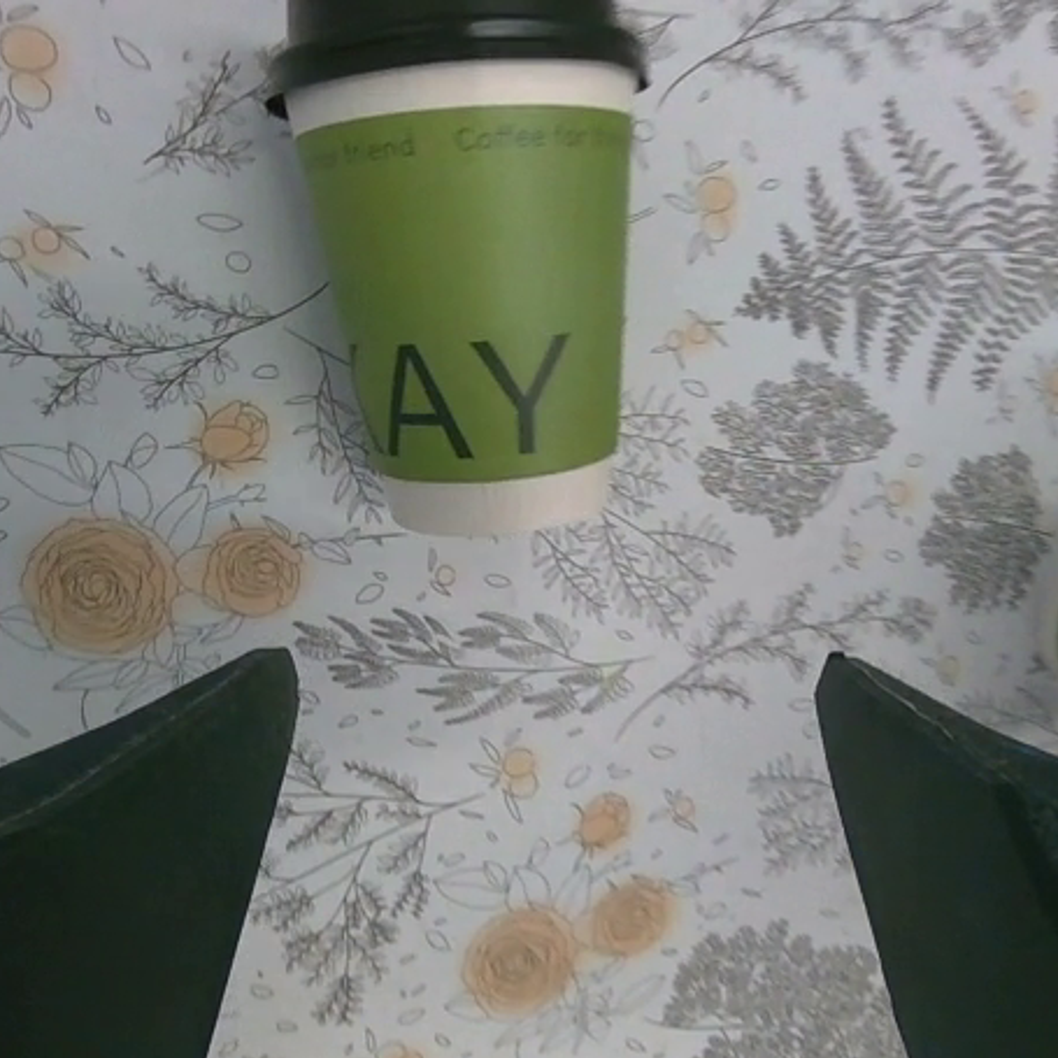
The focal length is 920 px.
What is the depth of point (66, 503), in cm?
24.9
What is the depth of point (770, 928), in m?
0.341
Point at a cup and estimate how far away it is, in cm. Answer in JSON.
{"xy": [461, 126], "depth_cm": 18.4}
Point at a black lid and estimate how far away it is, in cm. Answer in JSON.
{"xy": [338, 36], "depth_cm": 18.2}
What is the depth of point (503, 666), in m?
0.293
